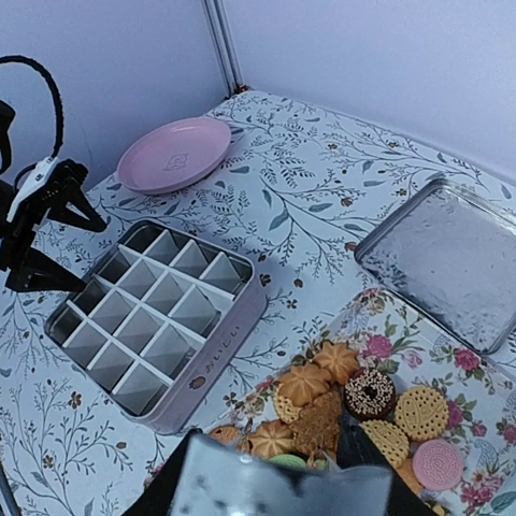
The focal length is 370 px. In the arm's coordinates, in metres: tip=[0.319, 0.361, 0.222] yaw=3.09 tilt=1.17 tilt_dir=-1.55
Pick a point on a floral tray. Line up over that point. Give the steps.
Floral tray: at (396, 341)
Spot straight below the gripper: (321, 493)
Error right in the image ≈ 0.079 m
Error up in the image ≈ 0.129 m
Image right, in the arm's axes = (cos(yaw), sin(yaw)) = (cos(3.09), sin(3.09)) = (-0.999, 0.052)
Image up, in the arm's axes = (-sin(yaw), cos(yaw)) = (-0.052, -0.999)
Move = error right × image right + error up × image up = 0.079 × (-0.999, 0.052) + 0.129 × (-0.052, -0.999) = (-0.086, -0.125) m
New position = tip + move = (0.319, 0.361) + (-0.086, -0.125) = (0.233, 0.236) m
Distance to move = √((-0.086)² + (-0.125)²) = 0.152 m
Lined up already (within 0.02 m)? 0.152 ≥ 0.02, so no
